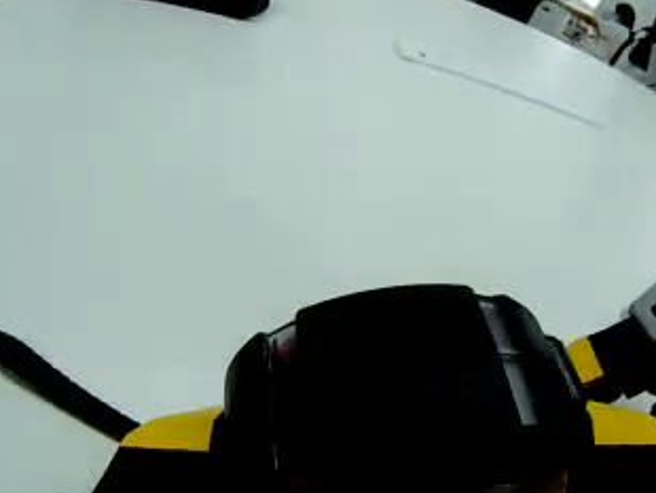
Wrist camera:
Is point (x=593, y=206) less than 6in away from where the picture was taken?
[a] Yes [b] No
b

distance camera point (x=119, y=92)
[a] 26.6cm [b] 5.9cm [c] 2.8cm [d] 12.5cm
a

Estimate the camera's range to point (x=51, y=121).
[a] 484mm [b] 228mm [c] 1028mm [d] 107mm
b

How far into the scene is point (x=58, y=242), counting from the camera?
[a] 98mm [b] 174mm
b

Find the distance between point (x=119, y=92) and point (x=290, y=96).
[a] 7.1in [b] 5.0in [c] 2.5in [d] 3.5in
b

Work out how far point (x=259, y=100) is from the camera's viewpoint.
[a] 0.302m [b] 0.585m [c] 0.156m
a

